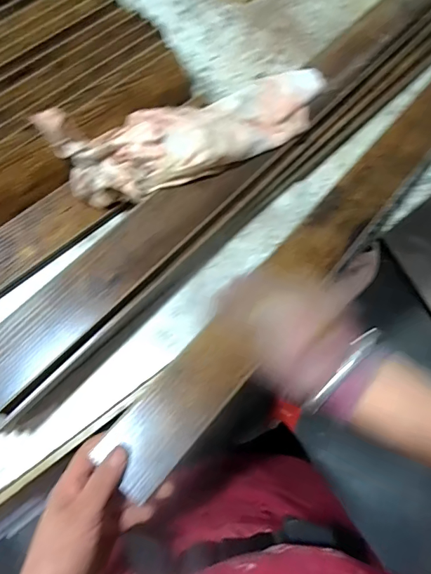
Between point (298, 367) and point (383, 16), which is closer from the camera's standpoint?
point (298, 367)

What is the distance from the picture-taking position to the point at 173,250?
39.6cm

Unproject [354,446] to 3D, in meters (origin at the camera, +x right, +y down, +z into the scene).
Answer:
(0.415, 0.478, 1.243)

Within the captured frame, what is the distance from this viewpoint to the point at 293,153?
45.6 centimetres

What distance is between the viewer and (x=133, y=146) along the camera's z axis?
39.8 cm

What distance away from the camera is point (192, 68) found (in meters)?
0.562

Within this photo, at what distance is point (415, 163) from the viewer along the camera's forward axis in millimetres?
476

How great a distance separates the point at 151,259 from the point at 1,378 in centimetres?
16.3

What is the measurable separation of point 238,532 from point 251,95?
1.359ft

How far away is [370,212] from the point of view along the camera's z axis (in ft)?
1.463

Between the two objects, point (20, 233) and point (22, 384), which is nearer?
point (22, 384)

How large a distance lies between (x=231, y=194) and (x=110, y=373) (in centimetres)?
21.7

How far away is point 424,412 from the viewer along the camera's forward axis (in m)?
0.265

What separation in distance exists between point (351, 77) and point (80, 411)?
467 millimetres

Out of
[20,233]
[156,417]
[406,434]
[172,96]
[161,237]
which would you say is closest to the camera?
[406,434]

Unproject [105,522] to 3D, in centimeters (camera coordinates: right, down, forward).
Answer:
(-9.0, 19.3, 34.1)

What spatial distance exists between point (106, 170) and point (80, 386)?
0.216 m

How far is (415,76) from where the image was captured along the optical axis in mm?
557

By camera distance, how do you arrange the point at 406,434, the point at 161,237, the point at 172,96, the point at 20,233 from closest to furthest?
the point at 406,434
the point at 161,237
the point at 20,233
the point at 172,96

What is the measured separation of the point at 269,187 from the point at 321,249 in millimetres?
97

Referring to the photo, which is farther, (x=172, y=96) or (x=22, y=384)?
(x=172, y=96)

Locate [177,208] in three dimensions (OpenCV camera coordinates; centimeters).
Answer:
(-3.7, -7.8, 40.8)

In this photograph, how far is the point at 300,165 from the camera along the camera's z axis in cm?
48.4
